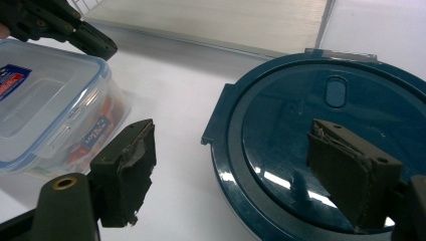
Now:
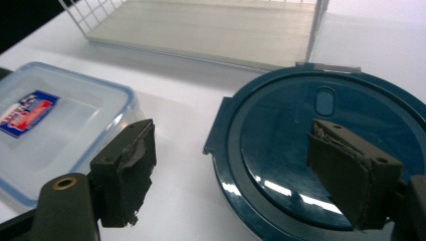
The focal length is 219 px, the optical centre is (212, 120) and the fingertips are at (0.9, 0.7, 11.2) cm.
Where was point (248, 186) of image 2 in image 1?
[248, 180]
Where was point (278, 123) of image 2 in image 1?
[282, 114]
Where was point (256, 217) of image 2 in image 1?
[256, 215]
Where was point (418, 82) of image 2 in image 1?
out of view
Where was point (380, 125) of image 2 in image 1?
[396, 119]
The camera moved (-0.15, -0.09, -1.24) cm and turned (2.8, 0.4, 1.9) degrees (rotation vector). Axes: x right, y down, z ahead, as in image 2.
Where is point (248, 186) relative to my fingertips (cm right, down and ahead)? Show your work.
Same point in image 1: (248, 180)
Lens distortion: small
Corrected for the turn = (248, 180) rotated by (-2.8, -0.4, -1.9) degrees = (249, 190)
Shift in y = 190 - 186 = 4 px, too small to triangulate
Depth by eye ≈ 13.7 cm
Right of the camera = (x - centre x) × depth / focal length = (248 - 212) × 13.7 / 219 = 2.3 cm
Down from the camera = (y - centre y) × depth / focal length = (186 - 120) × 13.7 / 219 = 4.1 cm
From the fingertips = (right, down, depth) - fingertips = (2.3, 4.1, 13.7) - (0.9, 0.7, 11.2) = (1.4, 3.4, 2.5) cm
Would the fingertips close on that exact spot? no
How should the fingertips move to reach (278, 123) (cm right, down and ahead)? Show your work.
Same point in image 1: (282, 114)
Lens distortion: small
Corrected for the turn = (282, 114) rotated by (-2.8, -0.4, -1.9) degrees = (280, 122)
Shift in x = 280 - 278 = 2 px, too small to triangulate
Depth by eye ≈ 15.9 cm
Right of the camera = (x - centre x) × depth / focal length = (278 - 212) × 15.9 / 219 = 4.8 cm
Down from the camera = (y - centre y) × depth / focal length = (123 - 120) × 15.9 / 219 = 0.2 cm
From the fingertips = (right, down, depth) - fingertips = (4.8, 0.2, 15.9) - (0.9, 0.7, 11.2) = (3.9, -0.5, 4.7) cm
Would the fingertips close on that exact spot? no
